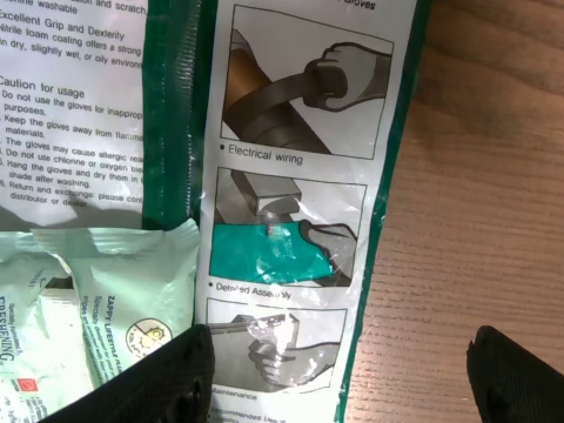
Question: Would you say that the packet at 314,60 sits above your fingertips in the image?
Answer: yes

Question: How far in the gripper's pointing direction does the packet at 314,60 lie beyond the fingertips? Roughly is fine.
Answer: ~5 centimetres

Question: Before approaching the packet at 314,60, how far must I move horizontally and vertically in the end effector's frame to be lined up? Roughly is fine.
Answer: 1 centimetre left, 6 centimetres up

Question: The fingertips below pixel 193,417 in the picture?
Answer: no

